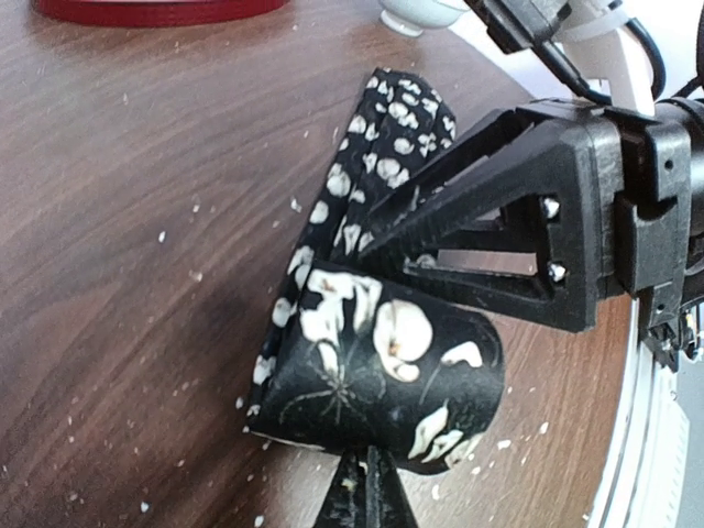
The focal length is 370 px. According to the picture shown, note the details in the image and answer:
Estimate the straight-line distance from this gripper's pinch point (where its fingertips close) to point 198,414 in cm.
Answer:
6.7

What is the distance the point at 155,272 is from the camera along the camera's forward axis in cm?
13.7

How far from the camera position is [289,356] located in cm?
8.4

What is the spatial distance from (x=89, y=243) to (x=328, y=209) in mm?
115

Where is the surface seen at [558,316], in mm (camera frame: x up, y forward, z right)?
(-14, 111, 65)

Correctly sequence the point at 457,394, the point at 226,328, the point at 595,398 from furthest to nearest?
the point at 595,398 > the point at 226,328 > the point at 457,394

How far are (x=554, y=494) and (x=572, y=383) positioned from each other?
0.072 meters

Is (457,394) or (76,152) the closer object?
(457,394)

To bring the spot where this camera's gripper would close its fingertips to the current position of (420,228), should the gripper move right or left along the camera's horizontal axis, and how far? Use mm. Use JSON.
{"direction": "right", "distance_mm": 17}

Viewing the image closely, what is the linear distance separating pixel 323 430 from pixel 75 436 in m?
0.096

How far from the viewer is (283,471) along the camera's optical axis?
12.3 cm

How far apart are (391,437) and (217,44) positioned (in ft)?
0.884

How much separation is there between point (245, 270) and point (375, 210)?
0.200ft

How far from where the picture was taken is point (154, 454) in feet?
0.350

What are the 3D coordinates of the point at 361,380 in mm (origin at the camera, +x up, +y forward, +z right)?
(-25, 84, 0)

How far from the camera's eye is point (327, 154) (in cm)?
20.5

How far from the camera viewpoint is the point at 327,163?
20.1 cm

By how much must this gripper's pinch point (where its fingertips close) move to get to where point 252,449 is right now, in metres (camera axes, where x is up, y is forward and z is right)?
(-0.012, 0.029, -0.042)

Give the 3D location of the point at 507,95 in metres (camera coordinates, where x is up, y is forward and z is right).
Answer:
(0.205, 0.366, 0.166)

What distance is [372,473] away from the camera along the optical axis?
7.8cm

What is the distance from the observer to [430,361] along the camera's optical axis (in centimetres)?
8.8

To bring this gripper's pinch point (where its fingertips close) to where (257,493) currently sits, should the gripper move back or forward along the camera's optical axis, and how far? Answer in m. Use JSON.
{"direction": "forward", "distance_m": 0.022}

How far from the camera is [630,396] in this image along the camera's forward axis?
0.222 m

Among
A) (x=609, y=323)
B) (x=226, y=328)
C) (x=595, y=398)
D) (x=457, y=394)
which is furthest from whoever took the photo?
(x=609, y=323)

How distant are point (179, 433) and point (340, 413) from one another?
7.2cm

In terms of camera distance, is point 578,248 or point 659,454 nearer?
point 578,248

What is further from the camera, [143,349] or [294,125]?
[294,125]
